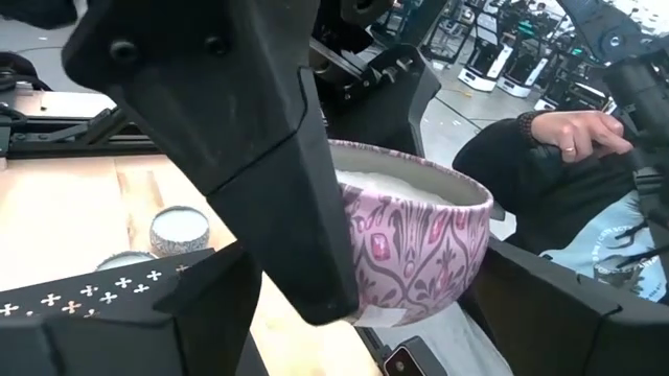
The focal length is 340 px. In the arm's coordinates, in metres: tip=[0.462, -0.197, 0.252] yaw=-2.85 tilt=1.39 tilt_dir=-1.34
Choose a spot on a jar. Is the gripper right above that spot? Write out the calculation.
Jar: at (418, 240)
Where the gripper would land: below the picture
Offset right in the picture ~ 0.001 m
Offset up in the picture ~ -0.024 m (measured parallel to the ground, though from here the point appears above the landing spot)
Picture right, in the arm's axes = (cos(yaw), sin(yaw)) = (cos(-2.85), sin(-2.85)) = (-0.958, -0.287)
Picture up, in the arm's axes = (-sin(yaw), cos(yaw)) = (0.287, -0.958)
Move = offset right * picture right + offset up * picture up = 0.001 * (-0.958, -0.287) + (-0.024) * (0.287, -0.958) = (-0.008, 0.023) m
Target = tip + move = (0.462, -0.197) + (-0.008, 0.023) = (0.454, -0.174) m
Distance to move = sqrt((-0.008)**2 + 0.023**2) = 0.024 m
Lined up (within 0.02 m)? 0.024 >= 0.02, so no
